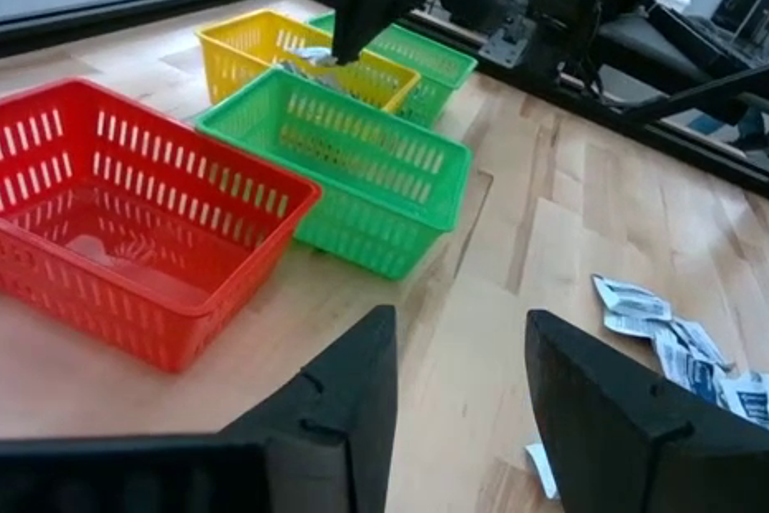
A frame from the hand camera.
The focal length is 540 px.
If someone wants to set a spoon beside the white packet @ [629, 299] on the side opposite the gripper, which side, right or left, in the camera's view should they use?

right

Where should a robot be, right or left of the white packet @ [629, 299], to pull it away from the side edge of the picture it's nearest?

left

